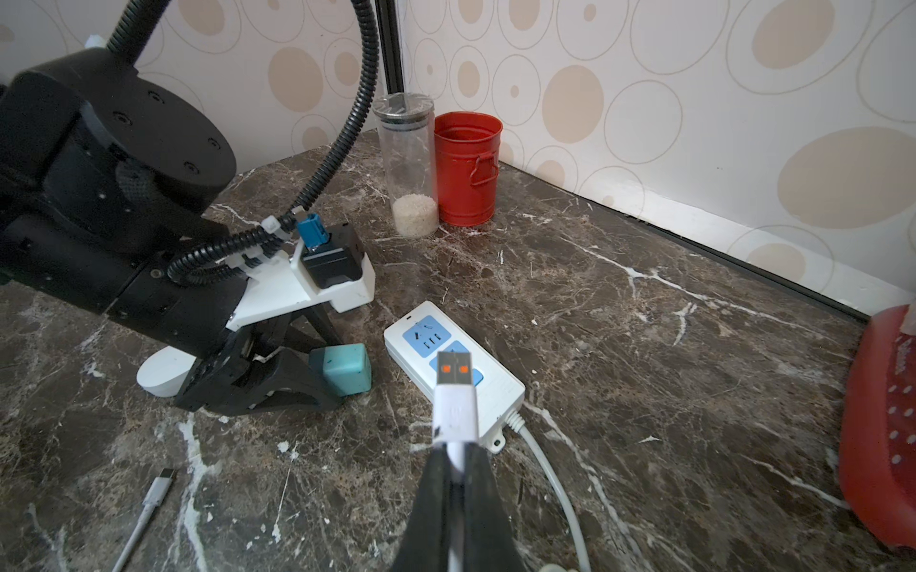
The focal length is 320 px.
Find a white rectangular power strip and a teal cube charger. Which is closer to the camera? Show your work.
White rectangular power strip: at (424, 334), depth ≈ 29.5 cm
Teal cube charger: at (341, 362), depth ≈ 26.4 cm
Depths: 26.4 < 29.5
Answer: teal cube charger
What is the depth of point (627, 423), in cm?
27.0
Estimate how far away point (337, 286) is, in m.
0.206
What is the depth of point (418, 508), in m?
0.071
